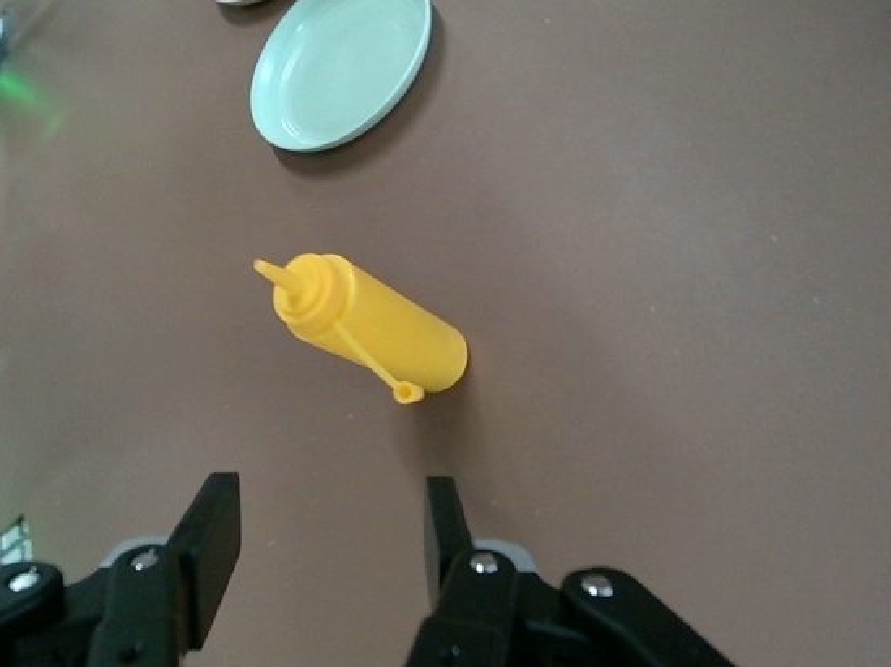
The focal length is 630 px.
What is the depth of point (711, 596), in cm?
30.2
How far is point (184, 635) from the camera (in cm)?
11.4
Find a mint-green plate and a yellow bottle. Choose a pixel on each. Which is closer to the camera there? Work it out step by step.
Mint-green plate: pixel (344, 54), depth ≈ 58.6 cm
Yellow bottle: pixel (333, 305), depth ≈ 31.6 cm
Depths: 31.6 < 58.6
Closer: yellow bottle
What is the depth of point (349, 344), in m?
0.336
